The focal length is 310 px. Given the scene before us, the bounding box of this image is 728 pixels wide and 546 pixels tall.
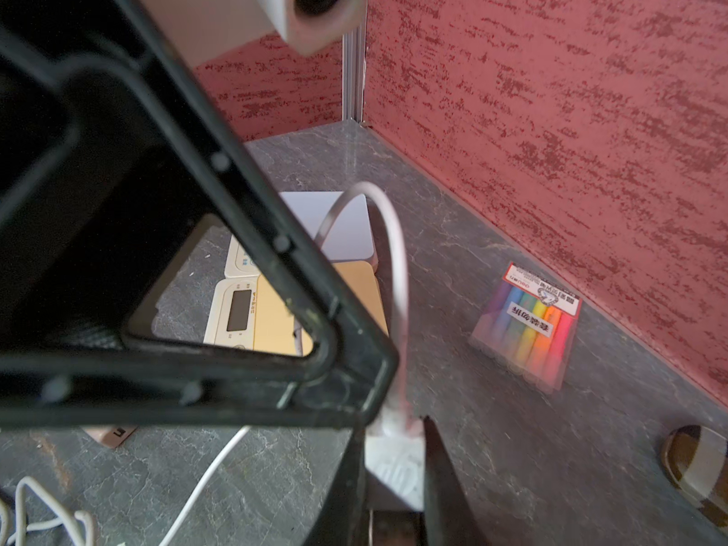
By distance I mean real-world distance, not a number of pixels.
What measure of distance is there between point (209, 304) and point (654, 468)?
1.510ft

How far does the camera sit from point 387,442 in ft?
0.24

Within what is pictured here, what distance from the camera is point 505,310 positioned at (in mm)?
345

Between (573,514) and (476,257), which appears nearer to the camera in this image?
(573,514)

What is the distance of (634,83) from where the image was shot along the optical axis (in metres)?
0.28

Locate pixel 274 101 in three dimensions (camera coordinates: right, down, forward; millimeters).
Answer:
(-172, -313, 608)

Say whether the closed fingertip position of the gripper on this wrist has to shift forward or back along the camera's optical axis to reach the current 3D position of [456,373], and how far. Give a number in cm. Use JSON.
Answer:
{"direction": "forward", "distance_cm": 21.7}

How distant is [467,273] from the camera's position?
1.319 feet

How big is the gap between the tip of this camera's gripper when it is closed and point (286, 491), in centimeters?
19.7

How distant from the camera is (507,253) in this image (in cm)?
42.9

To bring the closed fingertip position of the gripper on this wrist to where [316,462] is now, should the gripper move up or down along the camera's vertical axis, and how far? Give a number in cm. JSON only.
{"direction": "down", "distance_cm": 9.6}

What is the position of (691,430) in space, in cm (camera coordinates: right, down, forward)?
(29.3, 13.2, 25.5)

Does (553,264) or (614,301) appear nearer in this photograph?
(614,301)

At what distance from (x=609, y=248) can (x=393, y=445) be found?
1.377 feet

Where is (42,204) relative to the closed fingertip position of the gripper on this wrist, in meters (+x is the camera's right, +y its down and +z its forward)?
(-0.055, -0.058, -0.047)

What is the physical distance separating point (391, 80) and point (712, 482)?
65.4 cm

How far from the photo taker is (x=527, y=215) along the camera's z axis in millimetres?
441

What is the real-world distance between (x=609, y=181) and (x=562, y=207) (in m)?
0.06

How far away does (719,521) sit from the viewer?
0.23 meters

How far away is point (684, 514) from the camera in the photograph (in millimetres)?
241

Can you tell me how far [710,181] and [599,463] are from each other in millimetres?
265

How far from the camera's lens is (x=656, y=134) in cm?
28.2

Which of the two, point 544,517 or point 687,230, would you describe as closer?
point 544,517

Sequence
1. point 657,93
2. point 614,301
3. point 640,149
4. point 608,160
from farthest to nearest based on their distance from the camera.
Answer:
point 614,301, point 608,160, point 640,149, point 657,93

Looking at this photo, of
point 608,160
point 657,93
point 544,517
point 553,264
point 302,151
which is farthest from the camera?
point 302,151

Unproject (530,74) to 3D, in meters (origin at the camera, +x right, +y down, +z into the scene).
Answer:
(0.207, -0.230, 0.362)

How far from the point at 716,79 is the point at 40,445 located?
62.2 centimetres
